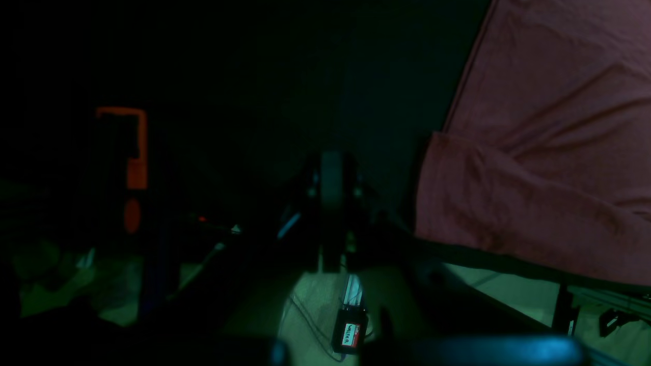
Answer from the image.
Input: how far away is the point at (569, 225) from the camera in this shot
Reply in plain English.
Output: The distance from the camera to the point at (569, 225) is 26.9 cm.
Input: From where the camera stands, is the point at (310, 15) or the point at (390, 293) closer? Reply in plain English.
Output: Comparing the point at (310, 15) and the point at (390, 293), the smaller distance from the camera belongs to the point at (390, 293).
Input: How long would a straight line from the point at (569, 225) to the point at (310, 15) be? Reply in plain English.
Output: The 3D distance between the point at (569, 225) and the point at (310, 15) comes to 30.7 cm.
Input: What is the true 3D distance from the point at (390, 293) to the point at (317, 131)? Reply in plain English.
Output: The real-world distance between the point at (390, 293) and the point at (317, 131) is approximately 16.7 cm.
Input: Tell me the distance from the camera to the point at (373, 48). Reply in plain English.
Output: The estimated depth of the point at (373, 48) from the camera is 23.2 cm.
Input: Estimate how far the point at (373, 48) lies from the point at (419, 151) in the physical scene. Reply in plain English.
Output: As the crow flies, the point at (419, 151) to the point at (373, 48) is 9.4 cm.
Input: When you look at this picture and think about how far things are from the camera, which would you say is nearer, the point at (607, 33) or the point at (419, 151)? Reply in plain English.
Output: Of the point at (607, 33) and the point at (419, 151), nearest the camera position is the point at (419, 151).
